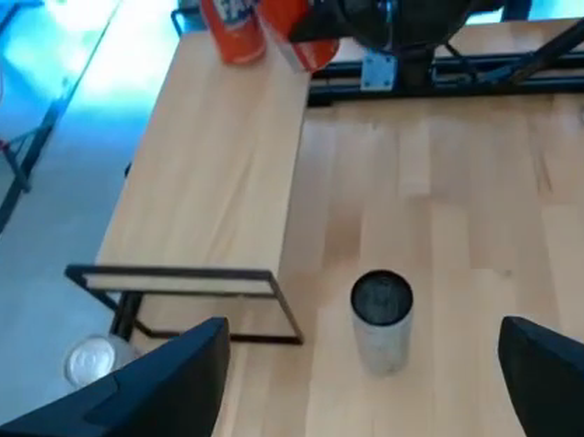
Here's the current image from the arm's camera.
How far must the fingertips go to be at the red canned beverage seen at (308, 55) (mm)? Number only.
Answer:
450
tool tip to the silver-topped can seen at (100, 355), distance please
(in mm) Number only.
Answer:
407
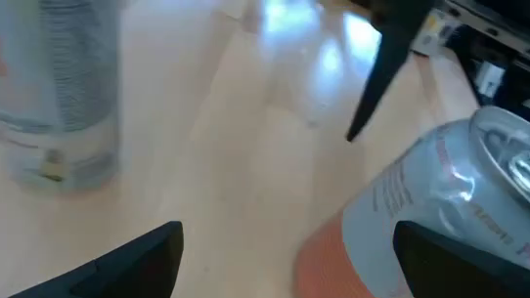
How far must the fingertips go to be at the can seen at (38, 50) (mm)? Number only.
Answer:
101
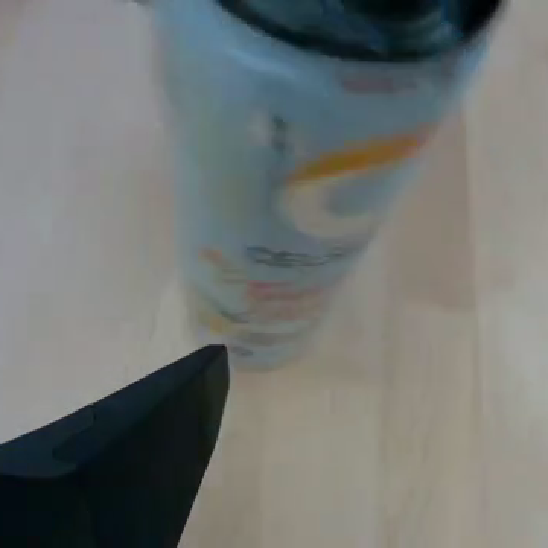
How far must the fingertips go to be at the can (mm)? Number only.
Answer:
55
